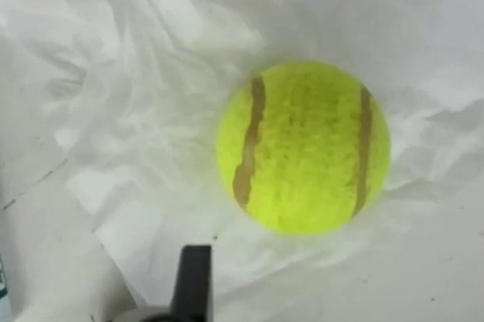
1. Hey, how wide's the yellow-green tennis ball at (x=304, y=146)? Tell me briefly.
Just about 5.8 centimetres.
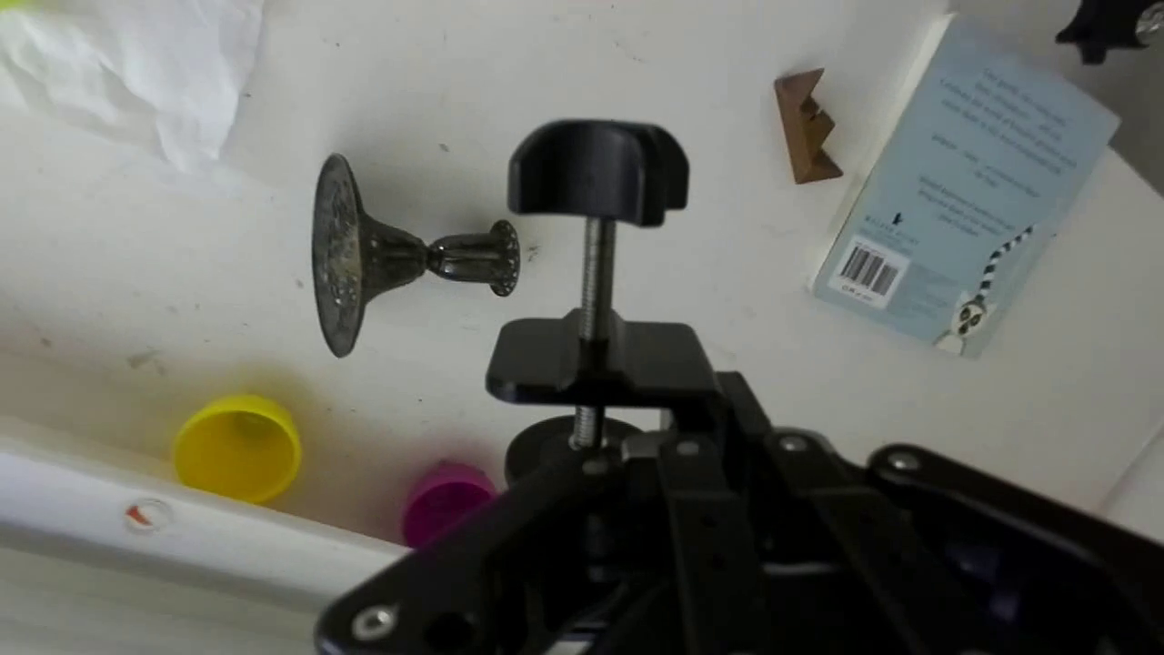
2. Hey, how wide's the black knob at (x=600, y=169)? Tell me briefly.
Just about 1.8 centimetres.
